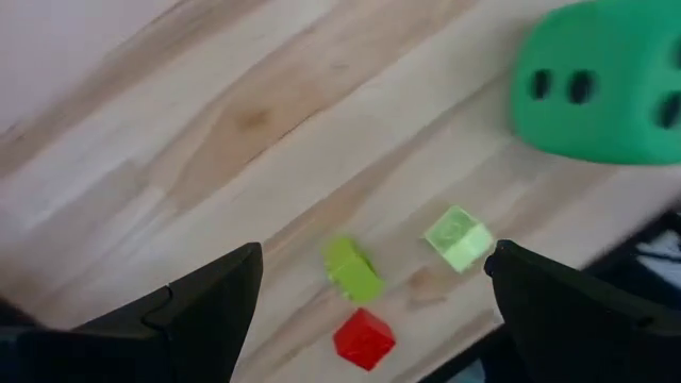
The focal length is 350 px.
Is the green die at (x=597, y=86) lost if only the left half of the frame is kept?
Yes
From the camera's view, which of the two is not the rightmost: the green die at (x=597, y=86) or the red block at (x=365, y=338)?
The red block
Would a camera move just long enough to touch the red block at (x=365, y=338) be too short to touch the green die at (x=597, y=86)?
No
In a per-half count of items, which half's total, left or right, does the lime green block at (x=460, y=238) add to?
Right
